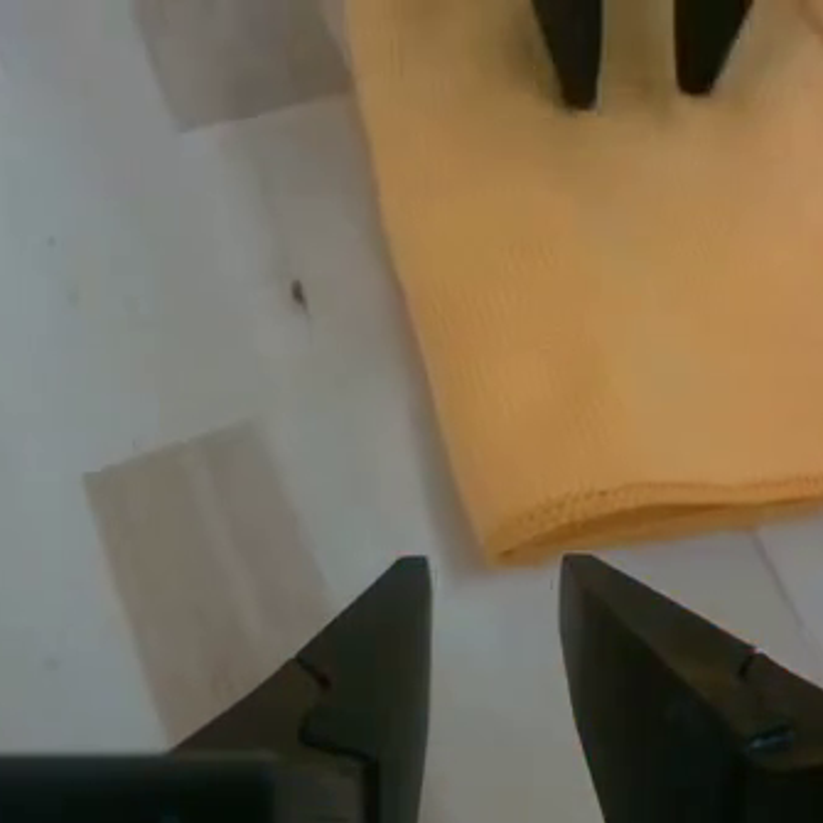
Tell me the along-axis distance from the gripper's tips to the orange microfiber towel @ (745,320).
Roughly 9.3 cm.
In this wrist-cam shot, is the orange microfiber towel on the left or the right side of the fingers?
Right.
